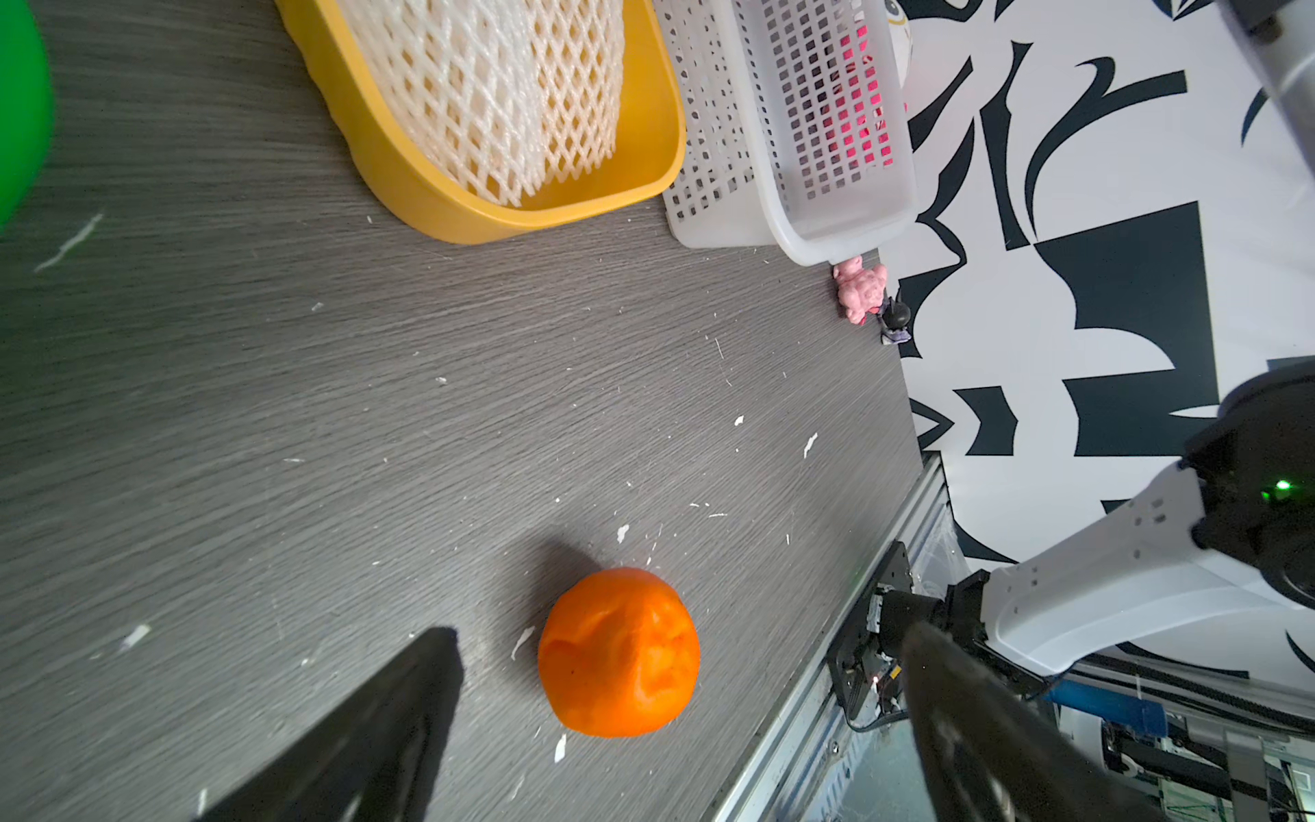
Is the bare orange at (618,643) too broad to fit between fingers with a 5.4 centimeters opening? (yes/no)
Yes
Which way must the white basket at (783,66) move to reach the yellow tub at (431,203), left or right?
left
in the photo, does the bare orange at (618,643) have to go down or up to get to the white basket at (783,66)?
up
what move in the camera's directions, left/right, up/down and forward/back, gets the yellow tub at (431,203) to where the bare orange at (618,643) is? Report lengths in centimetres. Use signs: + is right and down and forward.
6.6, 16.9, 3.3
